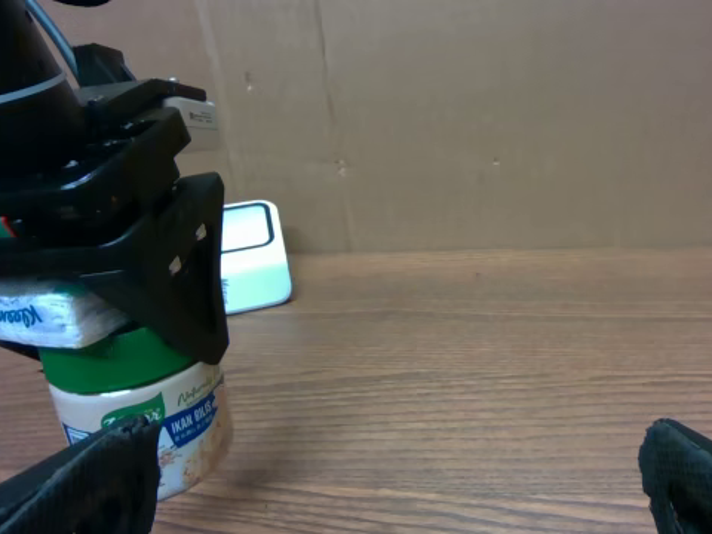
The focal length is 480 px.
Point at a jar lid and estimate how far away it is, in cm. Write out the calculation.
Pixel: (128, 361)
Endpoints: (47, 376), (174, 350)
Apparent span = sqrt((174 - 47)**2 + (376 - 350)**2) = 130 px
Actual span ~ 4.8 cm
Distance = focal length * actual span / apparent span = 480 * 4.8 / 130 = 17.7 cm
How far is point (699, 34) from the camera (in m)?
0.498
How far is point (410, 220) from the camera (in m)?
0.631
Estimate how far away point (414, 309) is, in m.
0.509
